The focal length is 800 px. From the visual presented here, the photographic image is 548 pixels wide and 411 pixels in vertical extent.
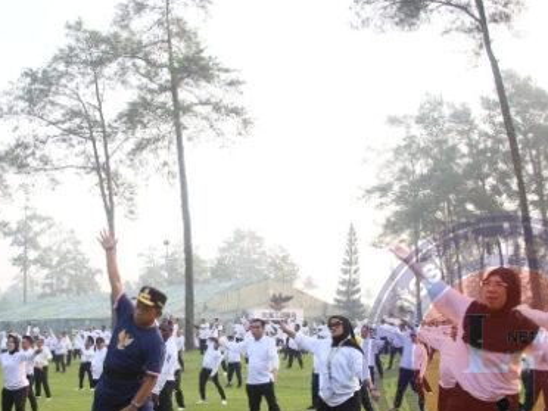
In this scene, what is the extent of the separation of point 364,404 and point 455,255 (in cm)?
807

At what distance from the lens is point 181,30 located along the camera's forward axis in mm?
35629

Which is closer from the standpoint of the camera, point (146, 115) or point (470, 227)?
point (470, 227)

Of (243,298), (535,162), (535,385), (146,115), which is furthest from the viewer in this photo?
(243,298)

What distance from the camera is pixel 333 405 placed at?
952 centimetres

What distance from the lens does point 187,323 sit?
118 feet

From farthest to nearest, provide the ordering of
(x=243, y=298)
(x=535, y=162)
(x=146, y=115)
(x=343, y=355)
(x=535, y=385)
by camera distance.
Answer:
(x=243, y=298), (x=535, y=162), (x=146, y=115), (x=535, y=385), (x=343, y=355)

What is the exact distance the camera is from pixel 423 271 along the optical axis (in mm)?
6220

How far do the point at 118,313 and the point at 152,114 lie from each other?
2751 cm

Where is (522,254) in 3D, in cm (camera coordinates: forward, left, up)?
(1359, -407, -81)

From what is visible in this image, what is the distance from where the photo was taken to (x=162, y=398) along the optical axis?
38.4 ft

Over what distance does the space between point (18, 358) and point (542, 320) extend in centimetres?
947

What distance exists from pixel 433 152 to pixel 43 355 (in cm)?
3253

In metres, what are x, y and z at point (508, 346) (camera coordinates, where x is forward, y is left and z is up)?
(6.12, -1.74, -1.06)

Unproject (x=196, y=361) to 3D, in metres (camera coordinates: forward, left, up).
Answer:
(34.68, 3.40, -6.87)

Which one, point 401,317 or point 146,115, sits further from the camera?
point 146,115

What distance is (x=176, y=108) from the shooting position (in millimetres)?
34693

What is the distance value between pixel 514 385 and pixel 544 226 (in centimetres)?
217

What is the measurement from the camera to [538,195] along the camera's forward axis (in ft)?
131

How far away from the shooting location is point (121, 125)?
115 ft

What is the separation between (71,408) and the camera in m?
19.0

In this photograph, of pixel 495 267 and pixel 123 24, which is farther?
pixel 123 24

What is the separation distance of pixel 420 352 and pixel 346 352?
809cm
